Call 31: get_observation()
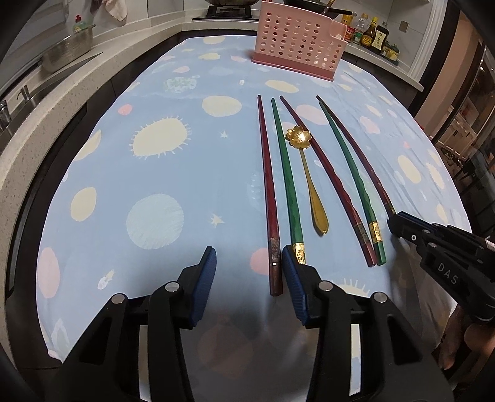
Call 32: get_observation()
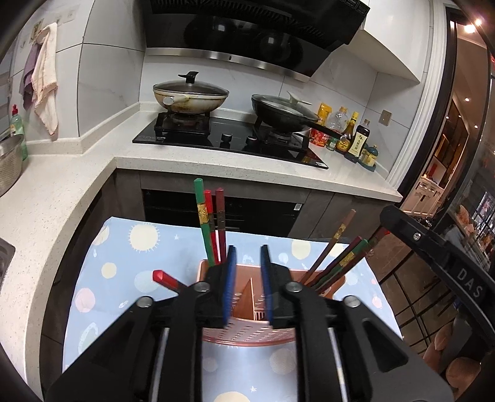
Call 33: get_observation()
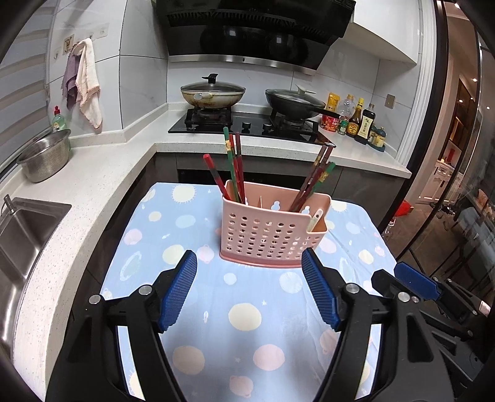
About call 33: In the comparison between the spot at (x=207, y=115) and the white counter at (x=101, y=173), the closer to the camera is the white counter at (x=101, y=173).
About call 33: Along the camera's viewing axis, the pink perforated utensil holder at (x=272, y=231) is 29.7 cm out.
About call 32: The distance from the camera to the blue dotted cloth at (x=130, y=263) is 28.6 cm.
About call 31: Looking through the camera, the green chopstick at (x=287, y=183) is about 16.0 cm away.
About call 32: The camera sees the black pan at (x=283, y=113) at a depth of 67.7 cm.
